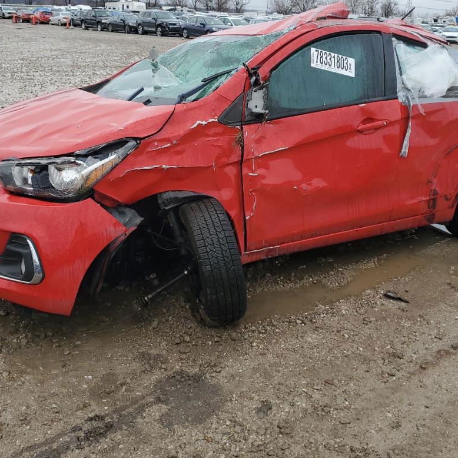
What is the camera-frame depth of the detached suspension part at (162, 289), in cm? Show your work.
Edges: (140, 305), (190, 267)
Real size across the view ≈ 35.3 cm
Apparent size = √((190 − 140)² + (305 − 267)²) = 63 px
Focal length ≈ 560 px
Depth = focal length × real size / apparent size = 560 × 35.3 / 63 = 313.8 cm
